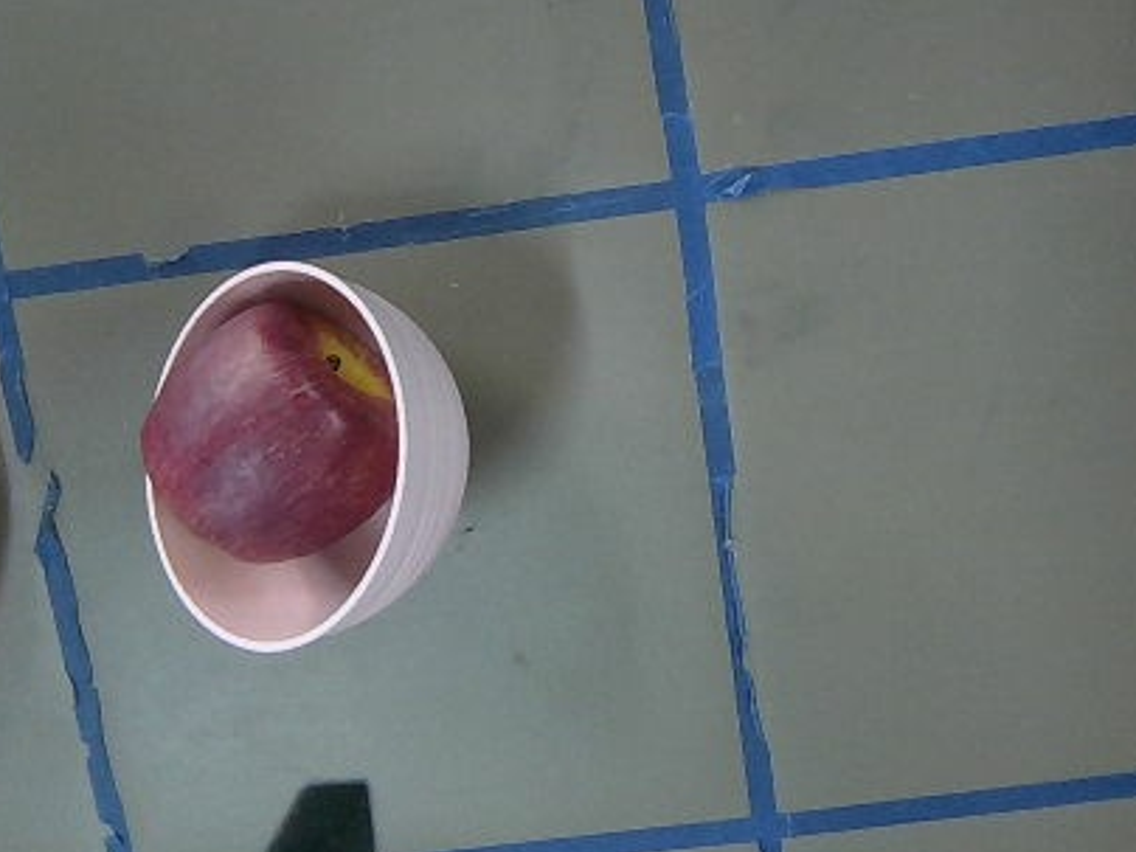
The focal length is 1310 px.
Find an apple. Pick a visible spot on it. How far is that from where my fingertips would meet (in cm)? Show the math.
Where the fingertips would meet: pixel (764, 806), depth ≈ 16.0 cm
Apple: pixel (271, 431), depth ≈ 39.0 cm
Forward = object depth − fingertip depth = 39.0 − 16.0 = 23.0 cm
Right of the fingertips ≈ -13.0 cm
Down from the fingertips ≈ -2.9 cm
Total distance = √(forward² + right² + down²) = √(23.0² + (-13.0)² + (-2.9)²) = 26.6 cm
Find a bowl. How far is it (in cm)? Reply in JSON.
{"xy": [262, 605], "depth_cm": 41.6}
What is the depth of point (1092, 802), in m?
0.479
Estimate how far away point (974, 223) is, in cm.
44.0
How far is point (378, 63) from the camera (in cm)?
43.5
